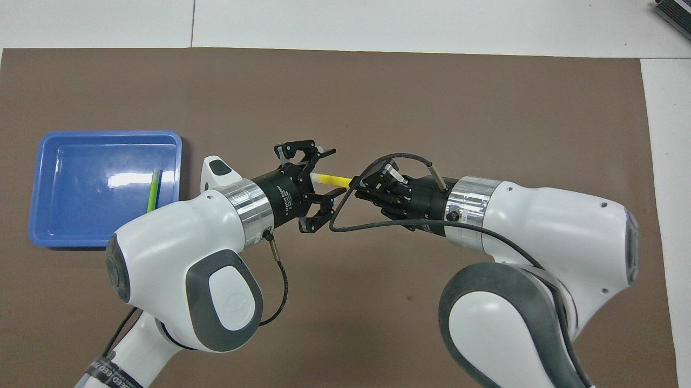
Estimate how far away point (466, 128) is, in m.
0.906
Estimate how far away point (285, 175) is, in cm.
51.8
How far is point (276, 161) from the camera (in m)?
0.895
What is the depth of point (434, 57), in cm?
93.2
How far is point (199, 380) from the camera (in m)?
0.815
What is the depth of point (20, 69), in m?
0.925
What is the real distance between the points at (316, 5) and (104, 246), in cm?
77.7
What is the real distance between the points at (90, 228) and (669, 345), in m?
1.353
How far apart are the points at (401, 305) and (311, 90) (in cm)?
56.2
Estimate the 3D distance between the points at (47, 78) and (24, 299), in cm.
53.4
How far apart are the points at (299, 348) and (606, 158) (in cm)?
85.4
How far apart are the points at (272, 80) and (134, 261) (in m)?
0.664
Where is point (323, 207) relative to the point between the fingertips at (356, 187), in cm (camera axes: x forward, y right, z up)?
1.2, -5.3, -3.3
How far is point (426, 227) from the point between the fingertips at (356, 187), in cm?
15.7
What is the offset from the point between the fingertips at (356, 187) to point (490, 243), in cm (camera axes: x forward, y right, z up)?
-18.7, 14.1, -6.5
